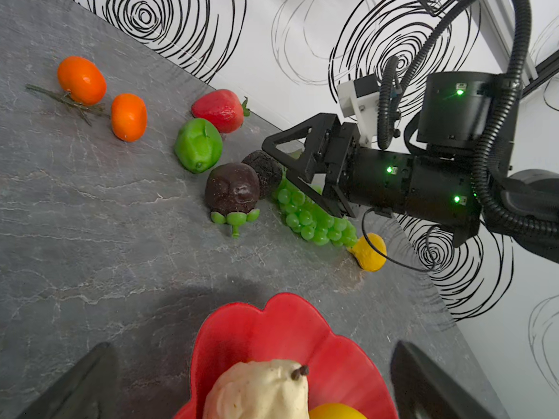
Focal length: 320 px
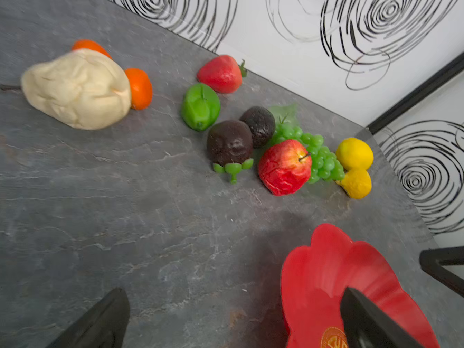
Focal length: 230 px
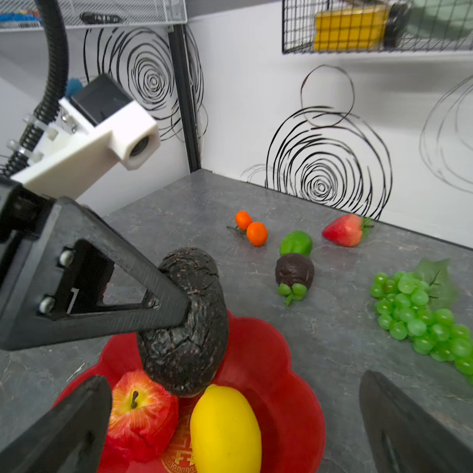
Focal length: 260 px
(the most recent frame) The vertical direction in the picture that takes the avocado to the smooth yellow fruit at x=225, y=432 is down.
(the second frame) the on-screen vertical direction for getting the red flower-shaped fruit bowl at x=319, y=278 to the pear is up
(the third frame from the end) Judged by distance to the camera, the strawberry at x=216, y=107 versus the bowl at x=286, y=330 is farther.
